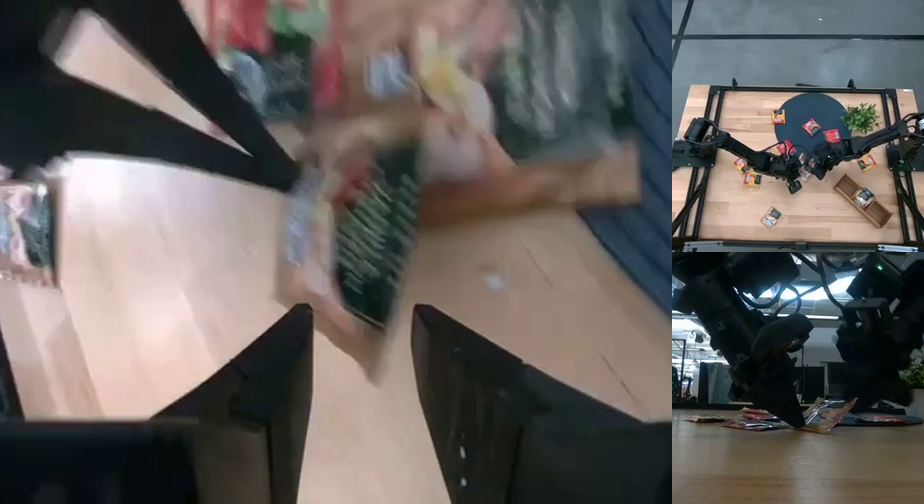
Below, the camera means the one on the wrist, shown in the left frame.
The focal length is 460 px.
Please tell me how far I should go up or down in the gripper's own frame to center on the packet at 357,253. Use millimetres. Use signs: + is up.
13
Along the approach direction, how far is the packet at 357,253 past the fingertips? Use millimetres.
17
